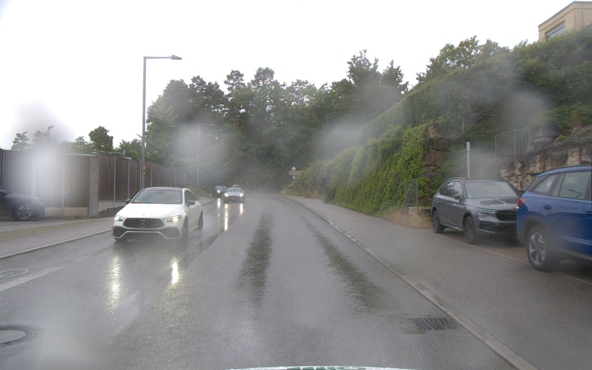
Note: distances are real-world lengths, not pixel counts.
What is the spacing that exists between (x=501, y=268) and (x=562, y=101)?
11.7 metres

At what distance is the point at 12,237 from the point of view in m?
13.2

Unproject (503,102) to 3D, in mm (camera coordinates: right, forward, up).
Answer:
(7586, 18640, 2844)

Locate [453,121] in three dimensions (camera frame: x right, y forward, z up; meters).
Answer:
(5.82, 19.01, 2.19)

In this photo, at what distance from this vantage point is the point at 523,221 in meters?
8.84

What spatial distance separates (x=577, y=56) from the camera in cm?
1818

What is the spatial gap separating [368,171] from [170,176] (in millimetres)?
21215

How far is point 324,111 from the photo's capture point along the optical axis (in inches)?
3108

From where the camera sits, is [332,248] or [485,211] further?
[332,248]

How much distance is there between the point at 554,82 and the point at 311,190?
120 feet

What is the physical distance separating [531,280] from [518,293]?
2.79ft

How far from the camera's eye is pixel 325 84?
3141 inches

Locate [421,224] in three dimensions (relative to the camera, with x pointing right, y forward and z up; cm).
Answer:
(395, 1627, -133)

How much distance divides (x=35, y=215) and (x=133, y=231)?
34.1 ft

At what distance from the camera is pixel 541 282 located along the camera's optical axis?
7.28m

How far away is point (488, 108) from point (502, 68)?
1.54 meters

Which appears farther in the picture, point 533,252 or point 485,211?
point 485,211

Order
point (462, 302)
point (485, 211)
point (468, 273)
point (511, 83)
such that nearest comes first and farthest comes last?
point (462, 302), point (468, 273), point (485, 211), point (511, 83)

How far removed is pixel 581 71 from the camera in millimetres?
17969

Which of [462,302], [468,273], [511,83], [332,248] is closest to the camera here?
[462,302]

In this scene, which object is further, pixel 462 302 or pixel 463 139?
pixel 463 139

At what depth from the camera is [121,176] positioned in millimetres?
29007

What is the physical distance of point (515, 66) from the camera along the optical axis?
60.0 ft
